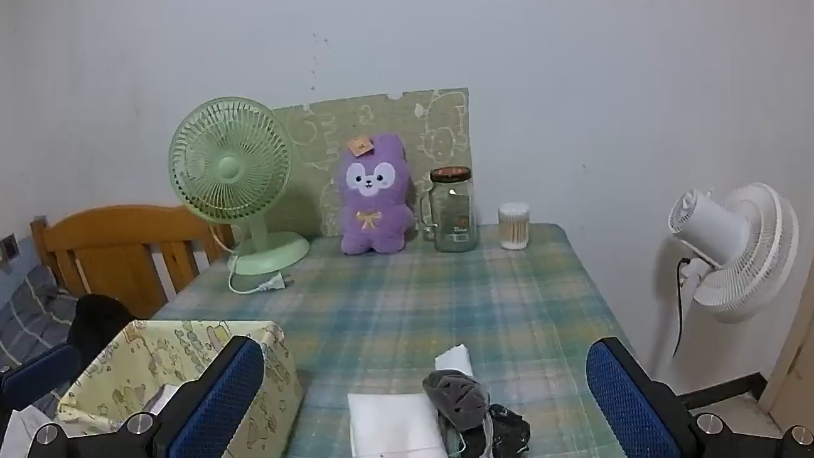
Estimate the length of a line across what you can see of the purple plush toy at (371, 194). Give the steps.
Actual span ≈ 12.2 cm
Endpoints: (341, 196), (406, 192)
Span in the image = √((406 - 341)² + (196 - 192)²) = 65 px
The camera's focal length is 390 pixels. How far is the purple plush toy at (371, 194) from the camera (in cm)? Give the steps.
Distance = focal length × actual span / span in the image = 390 × 12.2 / 65 = 73.2 cm
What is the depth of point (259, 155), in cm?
58.2
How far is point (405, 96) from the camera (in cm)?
71.6
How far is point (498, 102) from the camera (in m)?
0.706
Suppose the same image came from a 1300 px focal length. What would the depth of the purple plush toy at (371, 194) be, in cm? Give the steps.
Distance = focal length × actual span / span in the image = 1300 × 12.2 / 65 = 244.0 cm
